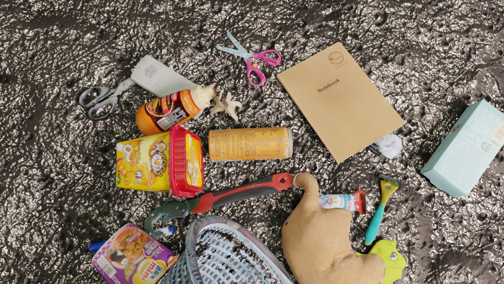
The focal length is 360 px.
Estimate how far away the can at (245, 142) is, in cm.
64.5
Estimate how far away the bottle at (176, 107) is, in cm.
63.2
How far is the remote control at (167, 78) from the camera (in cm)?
67.8
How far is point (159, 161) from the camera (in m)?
0.56
